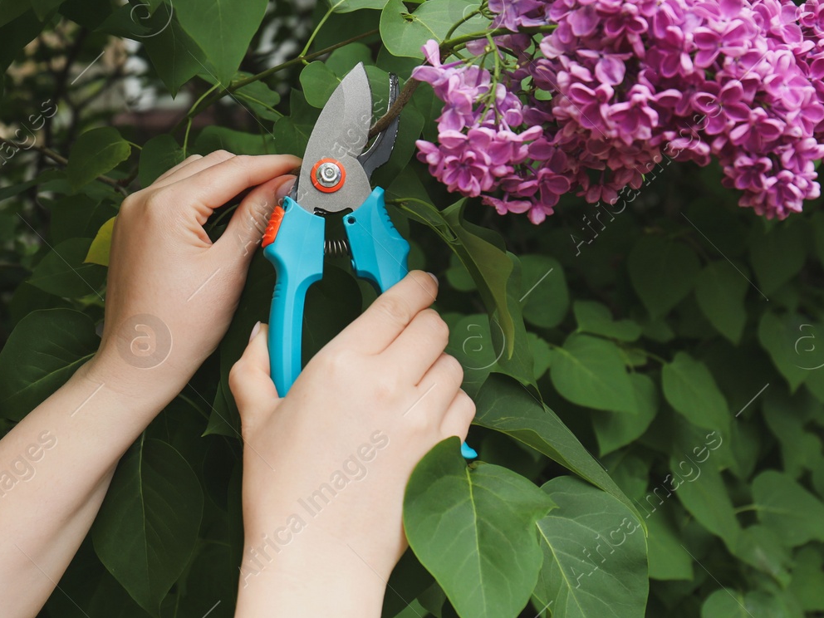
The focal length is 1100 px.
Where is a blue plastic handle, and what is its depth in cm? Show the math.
Pixel: (380, 252)
Edge pixels: (361, 204), (465, 457)
Size in pixels = √((465 − 361)² + (457 − 204)²) = 274 px
Real size ≈ 15.2 cm
Depth = focal length × real size / size in pixels = 1100 × 15.2 / 274 = 61.0 cm
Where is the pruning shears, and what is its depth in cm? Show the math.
Pixel: (323, 199)
Edge pixels: (283, 396), (365, 69)
Size in pixels = √((365 − 283)² + (396 − 69)²) = 337 px
Real size ≈ 18.7 cm
Depth = focal length × real size / size in pixels = 1100 × 18.7 / 337 = 61.0 cm
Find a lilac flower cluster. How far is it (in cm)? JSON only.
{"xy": [653, 76], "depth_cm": 50.3}
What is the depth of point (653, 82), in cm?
50.6
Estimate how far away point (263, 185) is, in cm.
62.6
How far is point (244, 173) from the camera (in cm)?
61.8
